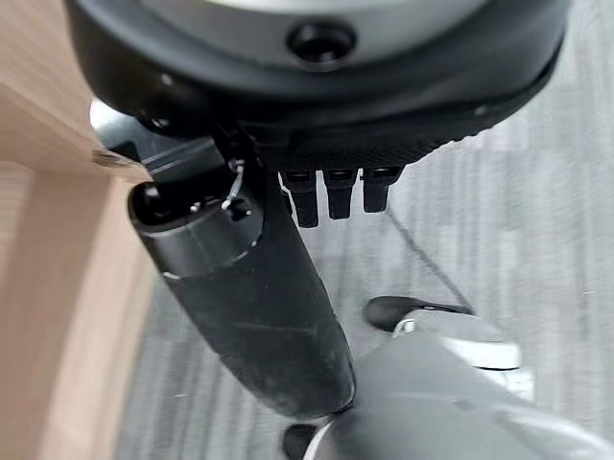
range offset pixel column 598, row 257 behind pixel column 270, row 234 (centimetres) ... 46.1
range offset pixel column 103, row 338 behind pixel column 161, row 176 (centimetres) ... 48.5
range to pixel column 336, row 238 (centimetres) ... 61.5
